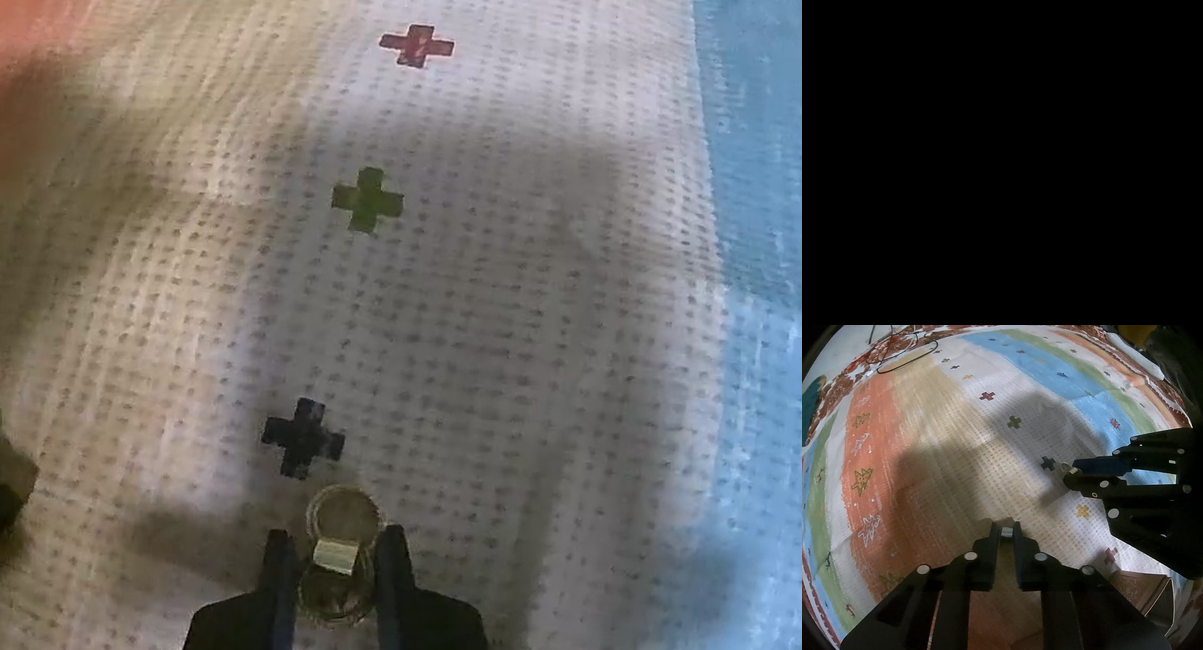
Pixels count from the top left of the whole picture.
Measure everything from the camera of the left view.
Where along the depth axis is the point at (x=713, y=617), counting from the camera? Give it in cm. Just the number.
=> 11.1
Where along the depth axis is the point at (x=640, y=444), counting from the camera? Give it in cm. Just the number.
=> 12.4
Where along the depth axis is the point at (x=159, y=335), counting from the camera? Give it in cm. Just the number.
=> 13.6
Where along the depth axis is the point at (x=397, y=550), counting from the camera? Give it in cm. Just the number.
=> 10.7
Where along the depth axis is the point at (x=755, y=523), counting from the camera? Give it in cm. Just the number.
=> 11.8
